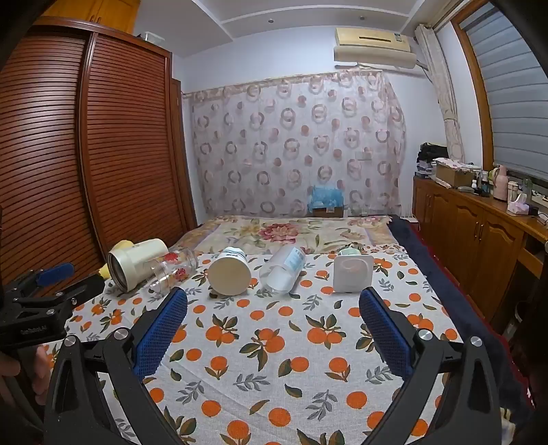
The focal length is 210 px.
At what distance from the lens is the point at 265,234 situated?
1338 mm

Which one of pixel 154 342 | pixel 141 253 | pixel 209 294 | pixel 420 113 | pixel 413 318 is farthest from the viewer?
pixel 420 113

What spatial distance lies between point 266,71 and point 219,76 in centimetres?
55.6

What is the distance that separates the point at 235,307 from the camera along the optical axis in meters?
0.311

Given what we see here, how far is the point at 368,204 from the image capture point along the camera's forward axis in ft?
6.626

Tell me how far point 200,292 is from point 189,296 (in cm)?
2.2

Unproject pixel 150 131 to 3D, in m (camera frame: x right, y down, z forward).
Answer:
(-0.760, -0.614, 1.042)

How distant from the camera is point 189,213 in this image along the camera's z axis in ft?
5.275

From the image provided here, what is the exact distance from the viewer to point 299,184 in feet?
7.071

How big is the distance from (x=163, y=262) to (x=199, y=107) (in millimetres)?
2327

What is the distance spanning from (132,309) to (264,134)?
2084mm

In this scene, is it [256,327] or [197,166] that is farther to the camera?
[197,166]

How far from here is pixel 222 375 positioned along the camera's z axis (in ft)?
0.632

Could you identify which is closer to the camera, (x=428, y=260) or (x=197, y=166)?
(x=428, y=260)

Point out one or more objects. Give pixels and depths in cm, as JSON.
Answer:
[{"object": "paper cup", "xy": [230, 274], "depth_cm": 33.0}]

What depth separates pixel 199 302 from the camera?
326 millimetres

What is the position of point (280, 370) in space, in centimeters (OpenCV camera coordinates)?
(0.8, 15.4, 19.7)

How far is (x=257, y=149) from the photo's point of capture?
210.4 cm
